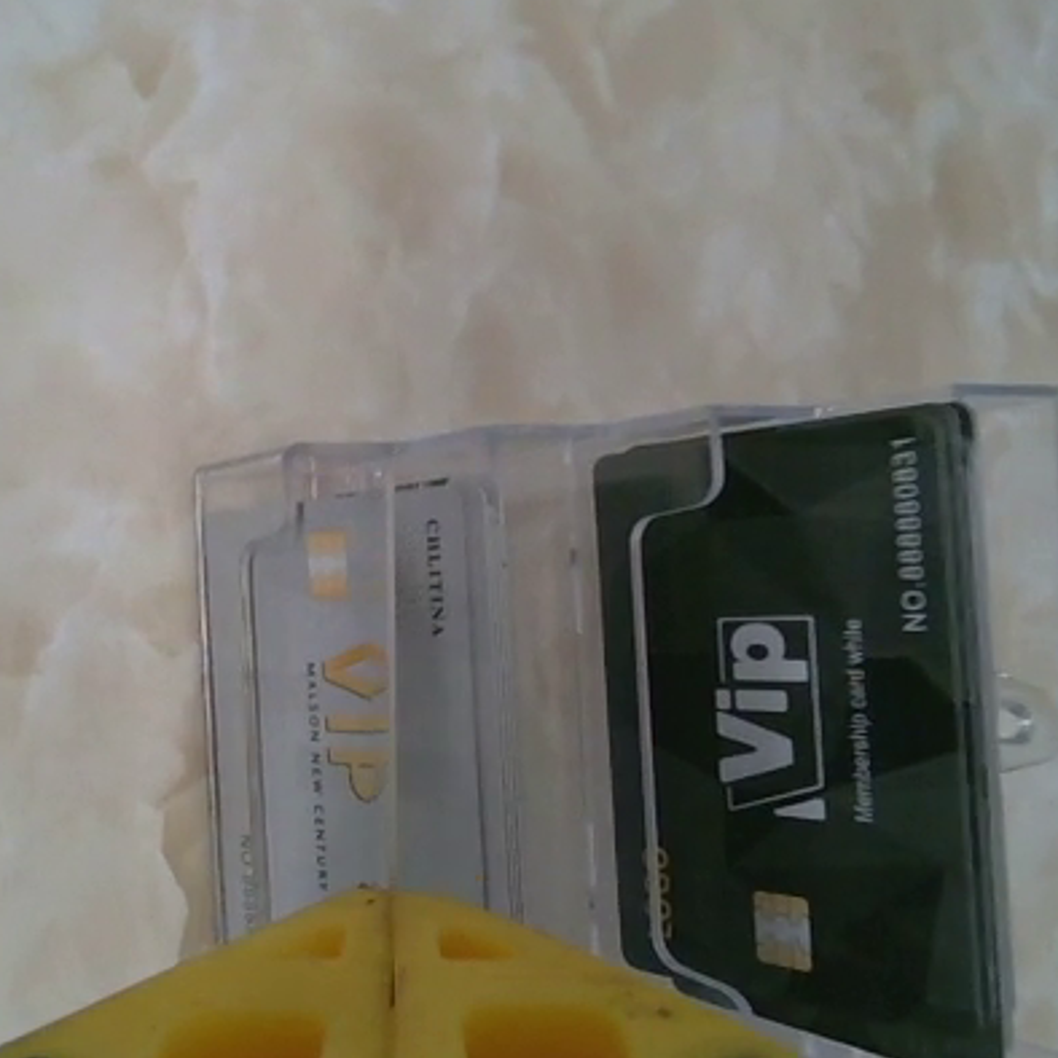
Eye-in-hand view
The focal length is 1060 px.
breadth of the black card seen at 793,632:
5 cm.
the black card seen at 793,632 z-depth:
16 cm.
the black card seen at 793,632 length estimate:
9 cm.
